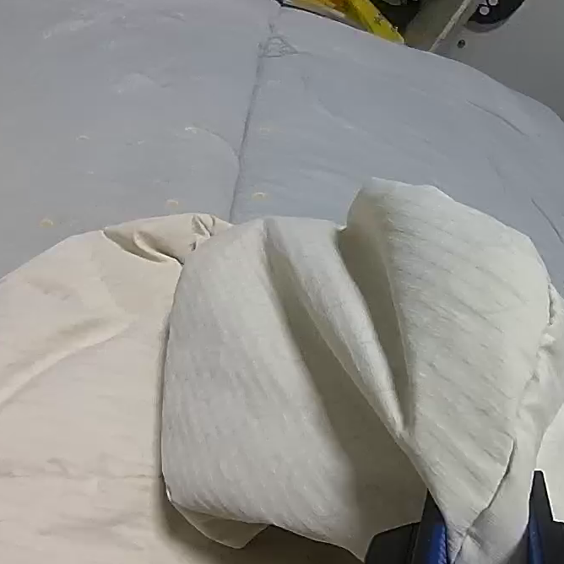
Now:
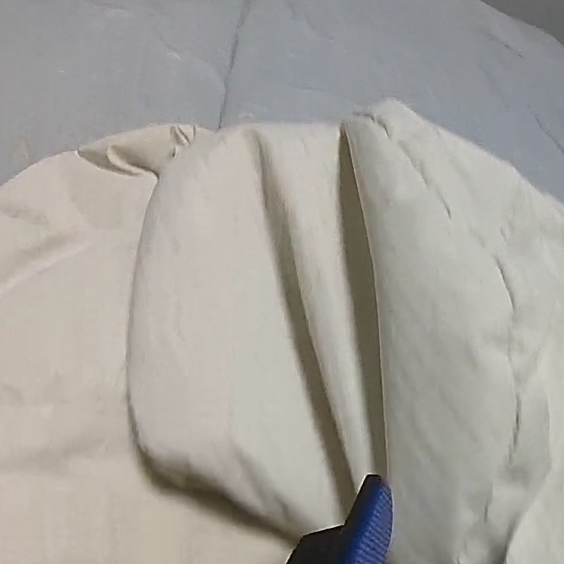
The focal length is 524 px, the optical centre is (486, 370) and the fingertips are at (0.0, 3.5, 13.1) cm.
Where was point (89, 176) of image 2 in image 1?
[117, 259]
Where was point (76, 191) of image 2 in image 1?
[106, 273]
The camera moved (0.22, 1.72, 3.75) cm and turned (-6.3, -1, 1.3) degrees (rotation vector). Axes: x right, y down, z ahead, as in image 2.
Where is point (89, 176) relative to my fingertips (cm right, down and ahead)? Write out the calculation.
In image 1: (117, 259)
Lens distortion: too large to triangulate
Estimated depth: about 20.7 cm
Right of the camera: about -21.5 cm
Down from the camera: about -10.4 cm
From the fingertips = (right, down, depth) - fingertips = (-21.5, -10.4, 20.7) - (0.0, 3.5, 13.1) = (-21.5, -13.9, 7.6) cm
Would the fingertips close on that exact spot? no
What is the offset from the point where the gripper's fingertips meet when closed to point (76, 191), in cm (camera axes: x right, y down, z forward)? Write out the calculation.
In image 1: (106, 273)
Lens distortion: too large to triangulate
Estimated depth: about 20.1 cm
Right of the camera: about -21.7 cm
Down from the camera: about -9.5 cm
From the fingertips = (right, down, depth) - fingertips = (-21.7, -9.5, 20.1) - (0.0, 3.5, 13.1) = (-21.7, -13.0, 7.0) cm
Would the fingertips close on that exact spot? no
